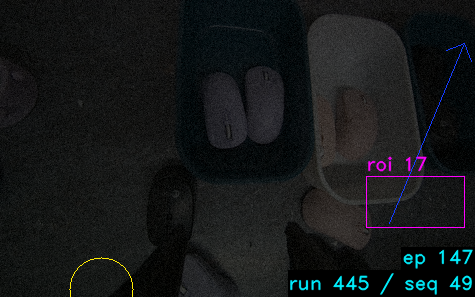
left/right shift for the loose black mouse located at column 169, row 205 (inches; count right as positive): -3.3
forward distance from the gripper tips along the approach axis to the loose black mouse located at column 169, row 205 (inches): 3.5
